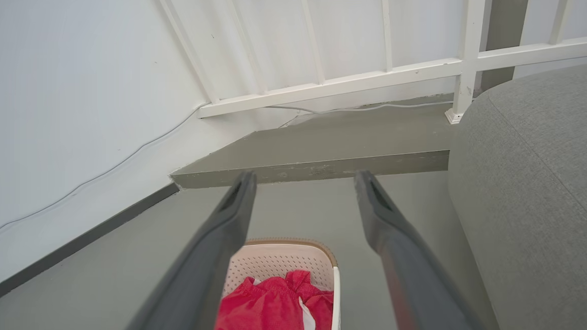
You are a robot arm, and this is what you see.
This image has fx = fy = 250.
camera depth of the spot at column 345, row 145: 776 mm
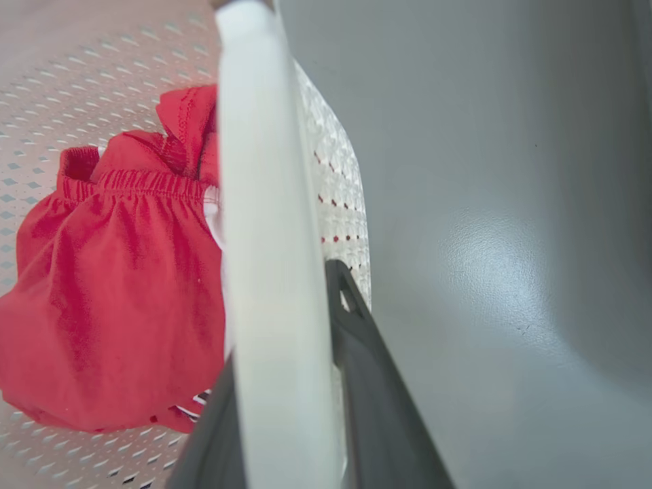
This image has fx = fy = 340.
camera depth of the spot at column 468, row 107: 184 mm
